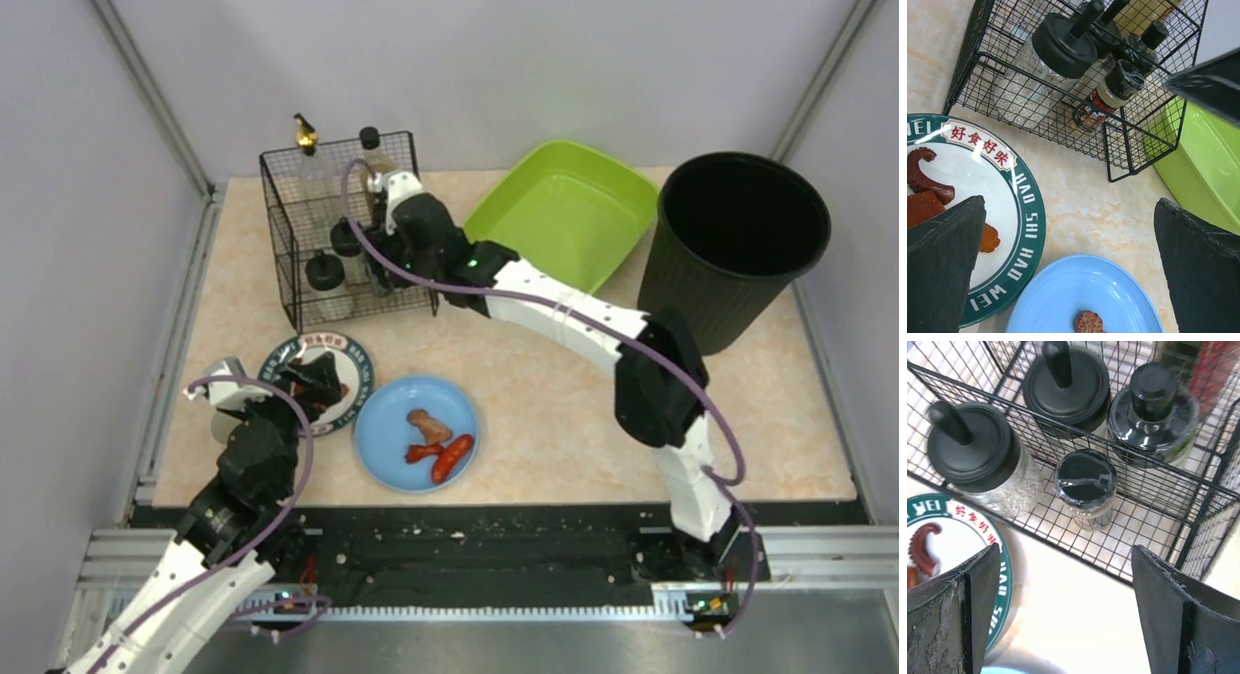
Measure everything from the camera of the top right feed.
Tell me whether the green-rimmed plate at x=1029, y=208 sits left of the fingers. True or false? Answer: true
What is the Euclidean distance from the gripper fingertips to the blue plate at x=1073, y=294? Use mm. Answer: 205
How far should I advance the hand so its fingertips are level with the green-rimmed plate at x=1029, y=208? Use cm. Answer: 9.4
